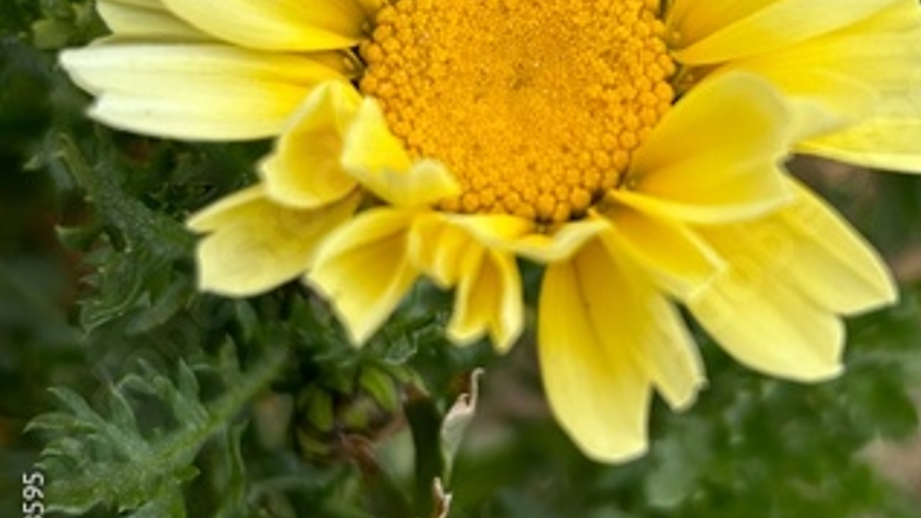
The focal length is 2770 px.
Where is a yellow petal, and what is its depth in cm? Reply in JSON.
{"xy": [195, 88], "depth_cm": 17.7}
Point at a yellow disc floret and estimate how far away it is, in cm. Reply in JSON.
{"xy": [522, 73], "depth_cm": 18.7}
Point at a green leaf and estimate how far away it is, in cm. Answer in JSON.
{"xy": [143, 444], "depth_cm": 19.5}
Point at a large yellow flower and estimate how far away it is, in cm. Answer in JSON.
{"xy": [554, 44], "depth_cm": 18.8}
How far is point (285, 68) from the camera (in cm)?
18.2
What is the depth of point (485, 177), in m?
0.18
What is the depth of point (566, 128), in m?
0.18
